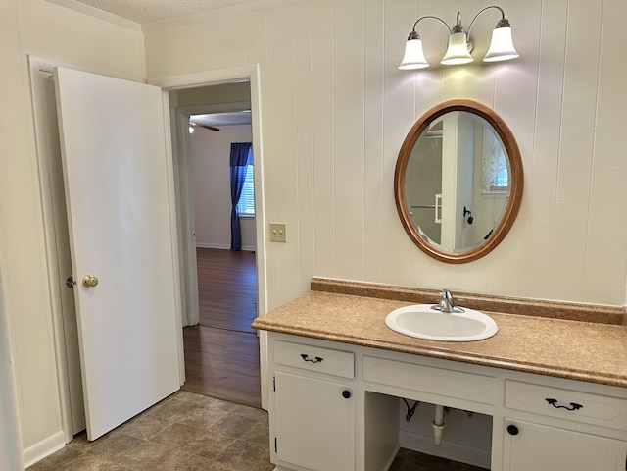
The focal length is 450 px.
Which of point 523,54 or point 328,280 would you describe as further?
point 328,280

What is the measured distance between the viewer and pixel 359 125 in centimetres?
233

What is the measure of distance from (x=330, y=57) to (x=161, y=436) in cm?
230

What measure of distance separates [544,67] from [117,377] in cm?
272

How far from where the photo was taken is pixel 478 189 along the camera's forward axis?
6.98 feet

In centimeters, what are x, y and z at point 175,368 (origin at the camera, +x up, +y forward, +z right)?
(-91, 310, -94)

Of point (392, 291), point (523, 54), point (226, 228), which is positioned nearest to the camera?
point (523, 54)

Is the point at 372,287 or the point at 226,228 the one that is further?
the point at 226,228

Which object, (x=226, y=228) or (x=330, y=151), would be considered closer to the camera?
(x=330, y=151)

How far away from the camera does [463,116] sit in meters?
2.11

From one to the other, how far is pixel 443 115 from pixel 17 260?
7.27 ft

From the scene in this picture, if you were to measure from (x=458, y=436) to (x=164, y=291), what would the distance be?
1.96 m

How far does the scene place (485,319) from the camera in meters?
1.96

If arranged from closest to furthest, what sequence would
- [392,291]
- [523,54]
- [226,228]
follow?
[523,54] < [392,291] < [226,228]

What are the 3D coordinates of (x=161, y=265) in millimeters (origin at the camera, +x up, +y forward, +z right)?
(-194, 2951, -989)

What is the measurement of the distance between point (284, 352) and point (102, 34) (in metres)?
2.13

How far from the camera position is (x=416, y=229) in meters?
2.26

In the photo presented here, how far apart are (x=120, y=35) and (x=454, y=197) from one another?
2.21 meters

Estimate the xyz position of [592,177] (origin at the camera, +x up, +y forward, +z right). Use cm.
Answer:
(25, 191, 117)

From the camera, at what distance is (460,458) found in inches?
91.7

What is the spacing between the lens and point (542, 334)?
182 centimetres

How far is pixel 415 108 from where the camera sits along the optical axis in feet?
7.18

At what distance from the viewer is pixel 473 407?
1713 millimetres
